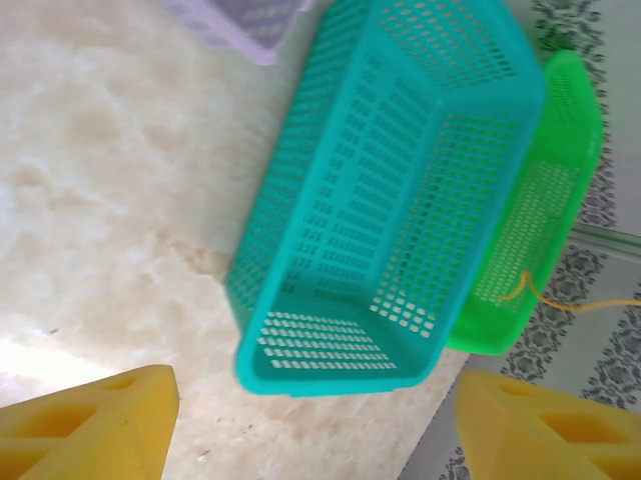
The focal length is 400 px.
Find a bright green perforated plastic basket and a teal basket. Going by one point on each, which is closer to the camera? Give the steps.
Bright green perforated plastic basket: pixel (557, 169), depth ≈ 61.5 cm
Teal basket: pixel (415, 112), depth ≈ 44.4 cm
Compare the depths: 44.4 < 61.5
Closer to the camera: teal basket
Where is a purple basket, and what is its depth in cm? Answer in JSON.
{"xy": [252, 27], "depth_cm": 23.7}
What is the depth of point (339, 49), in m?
0.281
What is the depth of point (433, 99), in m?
0.453
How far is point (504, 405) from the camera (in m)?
0.073
